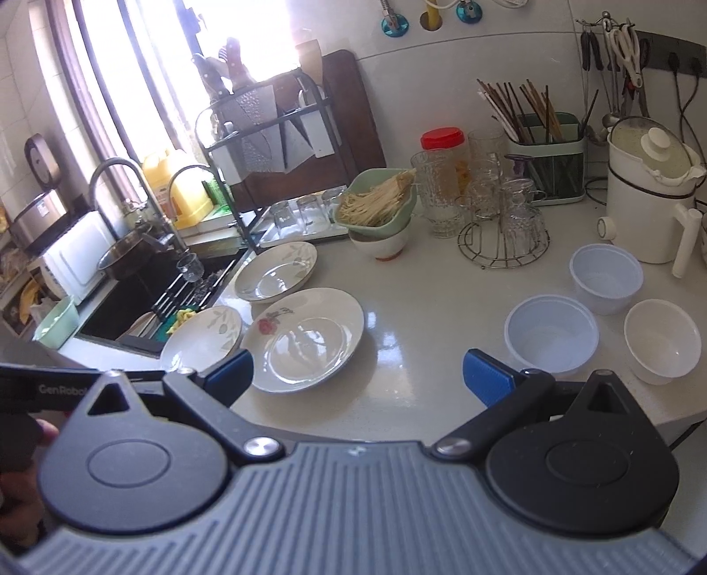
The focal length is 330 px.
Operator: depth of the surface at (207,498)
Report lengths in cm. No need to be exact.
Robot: Looks like 4 cm.
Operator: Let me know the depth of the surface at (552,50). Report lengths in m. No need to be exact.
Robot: Maybe 0.47 m.
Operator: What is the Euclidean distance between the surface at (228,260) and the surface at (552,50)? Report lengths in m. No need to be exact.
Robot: Looks like 0.96 m.
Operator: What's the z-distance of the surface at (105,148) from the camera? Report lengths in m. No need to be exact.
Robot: Roughly 1.07 m from the viewpoint.
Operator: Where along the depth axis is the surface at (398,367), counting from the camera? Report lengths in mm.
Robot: I'd say 416 mm.
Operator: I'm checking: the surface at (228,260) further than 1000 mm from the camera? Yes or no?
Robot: No
